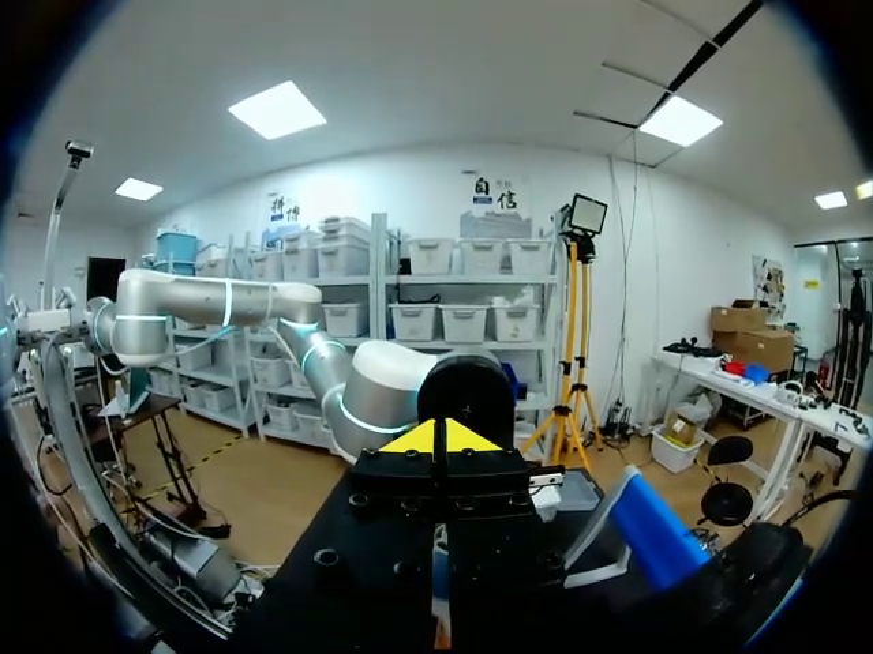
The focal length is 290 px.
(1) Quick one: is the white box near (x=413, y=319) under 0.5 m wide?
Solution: yes
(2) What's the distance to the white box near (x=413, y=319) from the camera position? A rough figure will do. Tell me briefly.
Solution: Maybe 1.8 m.
